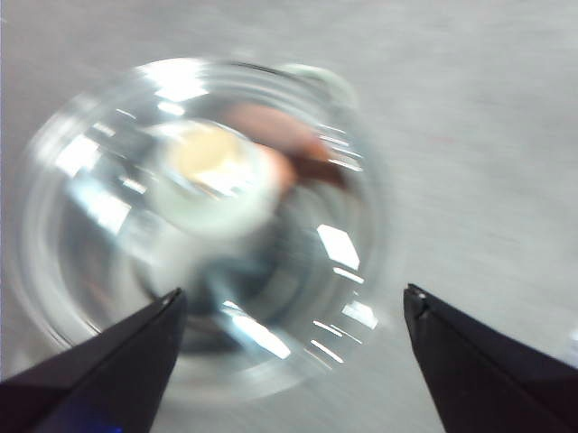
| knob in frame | Yes |
